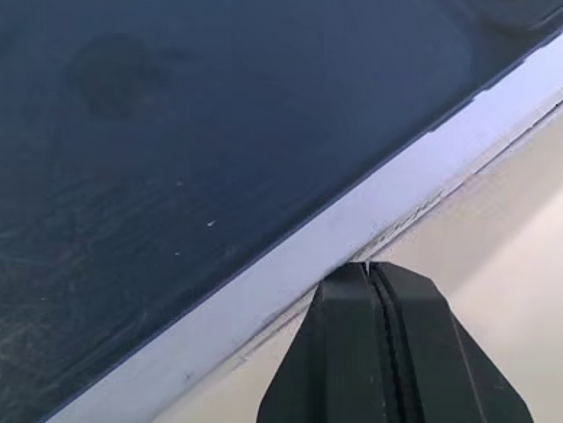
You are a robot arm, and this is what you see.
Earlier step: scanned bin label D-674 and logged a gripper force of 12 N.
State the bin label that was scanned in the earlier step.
D-674
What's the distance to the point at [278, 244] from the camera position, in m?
The depth of the point at [278, 244] is 0.090 m.
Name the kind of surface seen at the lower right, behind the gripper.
A plain, cream-coloured surface
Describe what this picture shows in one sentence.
A close-up view shows dark gripper fingers pointing at a pale strip that runs diagonally between a dark blue-black surface and a cream-coloured one.
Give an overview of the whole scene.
A large, dark blue-black surface with scuffs and small pale specks fills the upper left. A pale strip borders it diagonally, with a cream-coloured surface beyond it at the lower right. Dark gripper fingers reach up from the bottom edge, their tips close together near the strip.
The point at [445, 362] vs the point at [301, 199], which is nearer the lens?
Between the point at [445, 362] and the point at [301, 199], the one closer to the camera is the point at [445, 362].
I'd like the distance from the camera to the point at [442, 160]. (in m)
The scene depth at the point at [442, 160] is 0.095 m.
